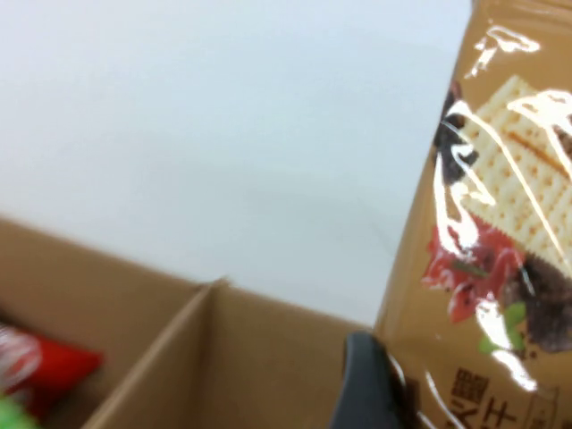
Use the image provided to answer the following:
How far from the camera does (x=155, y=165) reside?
411 mm

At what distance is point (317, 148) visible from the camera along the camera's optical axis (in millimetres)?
365

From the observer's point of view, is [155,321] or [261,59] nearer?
[261,59]

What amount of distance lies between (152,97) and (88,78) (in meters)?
0.05

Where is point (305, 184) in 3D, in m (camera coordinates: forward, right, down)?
(0.379, 0.016, -0.030)

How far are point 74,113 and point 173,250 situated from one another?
12.9 cm

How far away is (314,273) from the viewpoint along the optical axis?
1.329ft

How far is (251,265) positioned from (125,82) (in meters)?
0.16

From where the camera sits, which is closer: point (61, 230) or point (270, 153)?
point (270, 153)

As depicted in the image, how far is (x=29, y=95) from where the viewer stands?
417 millimetres

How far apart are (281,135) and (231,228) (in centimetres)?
8.7

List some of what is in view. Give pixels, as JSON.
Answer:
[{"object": "packet", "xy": [500, 250]}]

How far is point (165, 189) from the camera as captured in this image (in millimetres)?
417

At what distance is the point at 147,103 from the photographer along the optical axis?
1.275ft

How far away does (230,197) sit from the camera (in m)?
0.40

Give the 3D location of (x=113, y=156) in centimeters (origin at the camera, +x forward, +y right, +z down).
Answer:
(41.8, -13.0, -5.4)

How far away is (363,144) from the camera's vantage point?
35.4 cm

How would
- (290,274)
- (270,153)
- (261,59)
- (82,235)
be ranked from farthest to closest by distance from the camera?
1. (82,235)
2. (290,274)
3. (270,153)
4. (261,59)
